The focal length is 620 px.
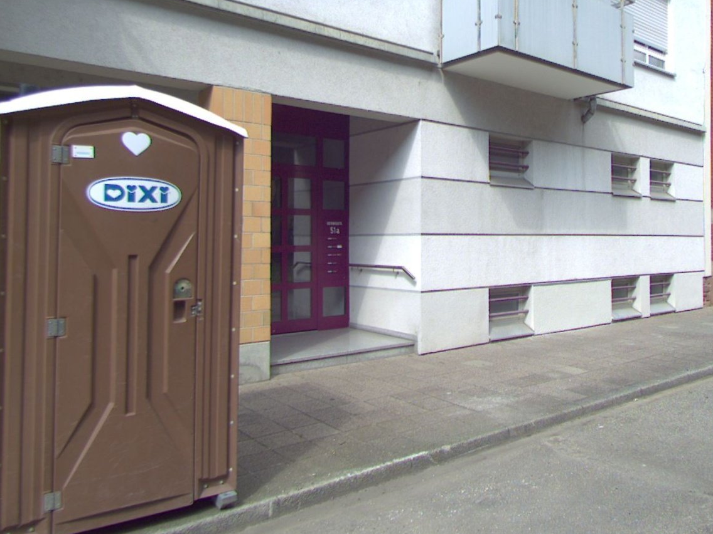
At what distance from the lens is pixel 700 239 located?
11.7 metres

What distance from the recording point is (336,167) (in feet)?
28.6

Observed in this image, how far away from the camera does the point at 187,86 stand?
6242 millimetres

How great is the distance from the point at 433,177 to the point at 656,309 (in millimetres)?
5864

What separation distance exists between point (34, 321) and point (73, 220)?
48 centimetres

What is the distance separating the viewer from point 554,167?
9.04 m

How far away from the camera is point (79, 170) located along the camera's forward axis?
3.15m

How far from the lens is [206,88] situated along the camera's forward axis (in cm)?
626

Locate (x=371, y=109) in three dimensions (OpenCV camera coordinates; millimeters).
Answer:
(185, -1762, 7201)

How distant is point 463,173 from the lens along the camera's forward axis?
314 inches

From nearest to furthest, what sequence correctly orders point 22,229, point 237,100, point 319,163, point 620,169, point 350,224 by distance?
point 22,229 < point 237,100 < point 350,224 < point 319,163 < point 620,169

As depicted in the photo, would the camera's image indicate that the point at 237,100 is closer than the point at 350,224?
Yes

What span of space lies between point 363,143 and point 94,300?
5802mm

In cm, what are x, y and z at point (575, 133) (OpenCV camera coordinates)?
(342, -200, 932)

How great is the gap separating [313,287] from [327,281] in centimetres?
24

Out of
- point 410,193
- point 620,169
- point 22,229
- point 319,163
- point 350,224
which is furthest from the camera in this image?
point 620,169

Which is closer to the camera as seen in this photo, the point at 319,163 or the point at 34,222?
the point at 34,222

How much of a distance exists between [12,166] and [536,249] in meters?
7.18

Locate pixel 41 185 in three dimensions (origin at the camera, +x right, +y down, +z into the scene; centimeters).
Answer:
(-146, -37, 310)

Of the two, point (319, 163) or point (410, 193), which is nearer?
point (410, 193)

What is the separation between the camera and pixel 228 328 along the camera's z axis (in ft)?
20.4

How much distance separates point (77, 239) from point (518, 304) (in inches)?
269

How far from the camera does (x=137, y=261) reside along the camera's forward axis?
10.9 ft
